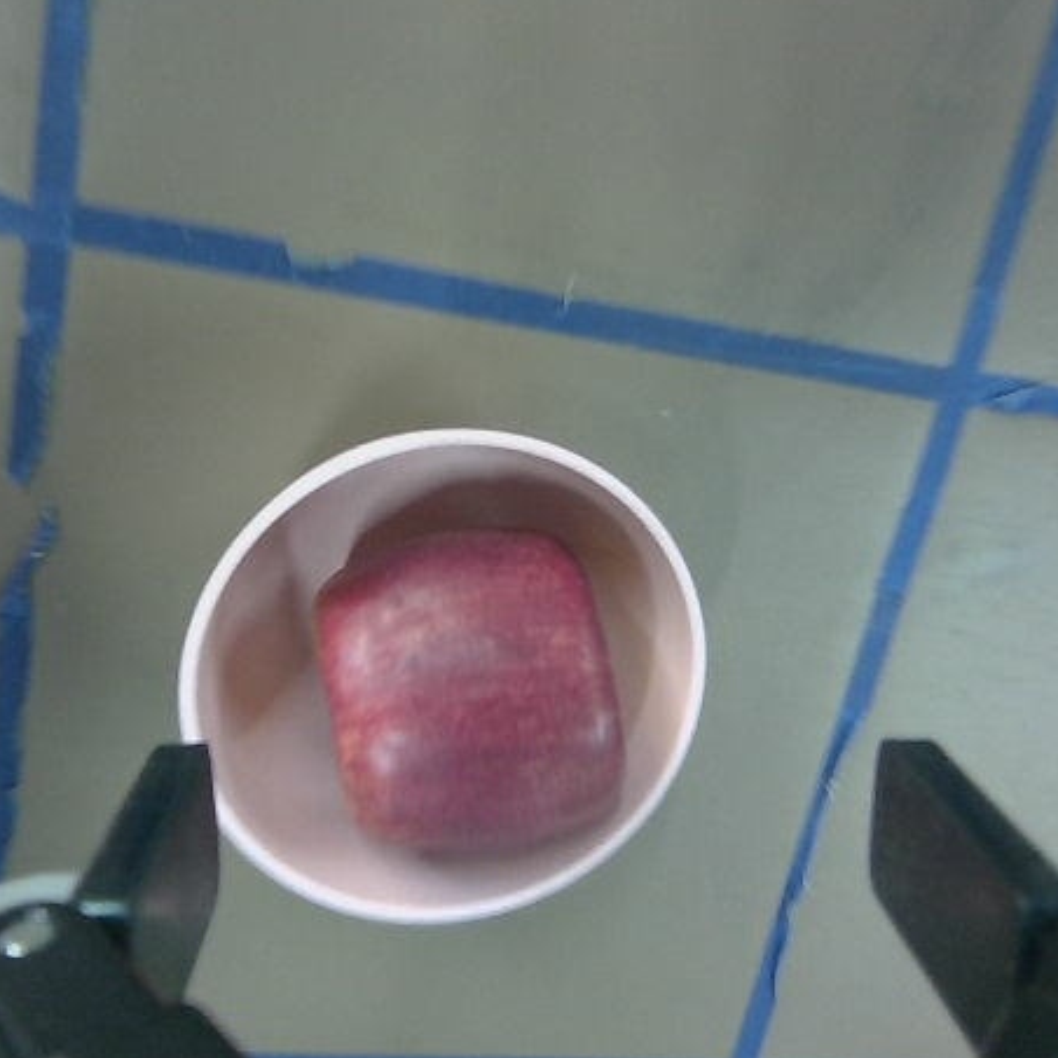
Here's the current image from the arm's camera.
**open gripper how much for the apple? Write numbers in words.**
Six centimetres

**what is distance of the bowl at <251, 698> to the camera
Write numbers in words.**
Twenty-six centimetres

